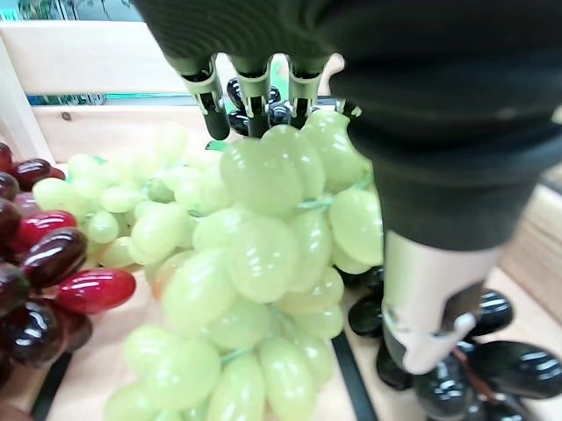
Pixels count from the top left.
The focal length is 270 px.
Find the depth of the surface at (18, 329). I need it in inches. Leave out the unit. 5.1
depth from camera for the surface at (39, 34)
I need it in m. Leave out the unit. 0.279
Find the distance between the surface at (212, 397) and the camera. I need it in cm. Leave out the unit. 11.5
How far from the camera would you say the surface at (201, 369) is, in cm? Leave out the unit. 11.4
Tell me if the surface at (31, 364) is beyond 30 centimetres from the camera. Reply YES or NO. NO
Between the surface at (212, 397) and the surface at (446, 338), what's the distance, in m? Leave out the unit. 0.093
